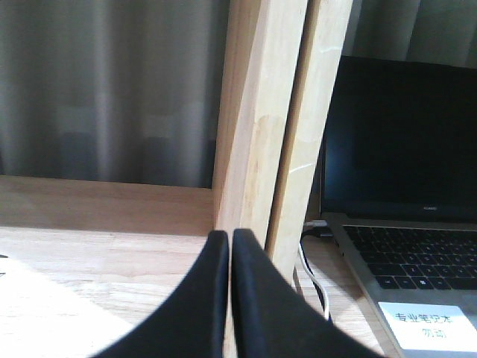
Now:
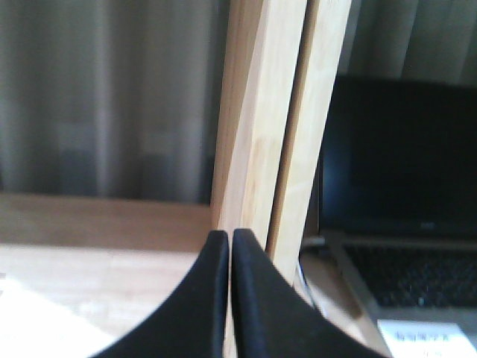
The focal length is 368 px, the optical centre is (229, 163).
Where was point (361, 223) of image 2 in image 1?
[363, 206]
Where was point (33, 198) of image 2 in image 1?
[34, 181]
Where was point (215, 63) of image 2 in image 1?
[217, 43]
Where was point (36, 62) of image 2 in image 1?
[34, 42]
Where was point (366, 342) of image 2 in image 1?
[367, 326]
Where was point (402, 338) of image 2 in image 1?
[404, 319]
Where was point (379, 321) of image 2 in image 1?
[380, 303]
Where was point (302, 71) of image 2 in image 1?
[308, 46]
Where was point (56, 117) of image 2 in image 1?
[55, 99]
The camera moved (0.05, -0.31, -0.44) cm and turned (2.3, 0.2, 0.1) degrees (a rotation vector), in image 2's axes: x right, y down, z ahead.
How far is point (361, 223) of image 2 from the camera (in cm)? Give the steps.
Match in image 1: (363, 206)
Lens distortion: small
Corrected for the turn = (363, 206) rotated by (-2.3, -0.2, -0.1) degrees = (362, 221)
Shift in y = 221 - 223 = -2 px, too small to triangulate
Depth ~ 48.7 cm
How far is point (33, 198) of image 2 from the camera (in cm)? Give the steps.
Match in image 1: (34, 181)
Lens distortion: small
Corrected for the turn = (34, 181) rotated by (-2.3, -0.2, -0.1) degrees = (32, 196)
Shift in y = 196 - 198 = -2 px, too small to triangulate
Depth ~ 51.4 cm
